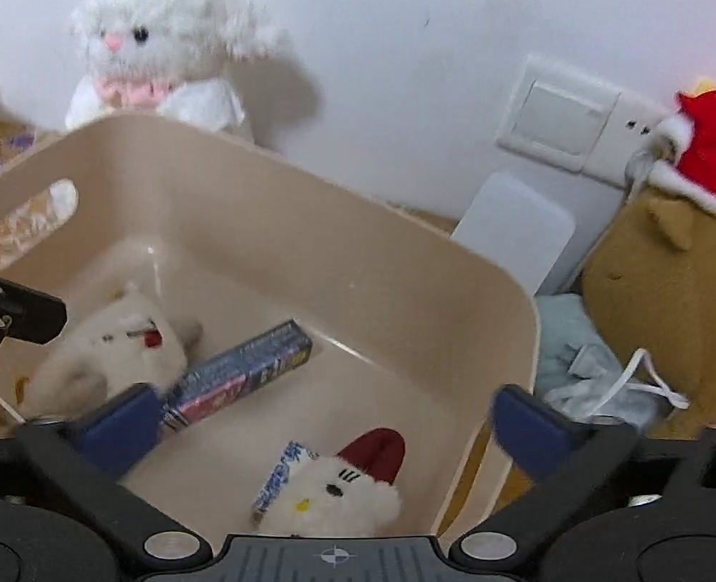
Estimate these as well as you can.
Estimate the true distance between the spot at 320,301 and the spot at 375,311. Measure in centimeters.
4.0 centimeters

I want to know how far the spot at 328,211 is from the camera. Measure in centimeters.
31.7 centimeters

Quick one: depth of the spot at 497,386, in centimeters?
27.8 centimeters

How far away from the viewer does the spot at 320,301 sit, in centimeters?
35.6 centimeters

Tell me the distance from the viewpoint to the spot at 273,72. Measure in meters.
0.432 meters

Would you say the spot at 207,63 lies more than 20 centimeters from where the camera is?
Yes

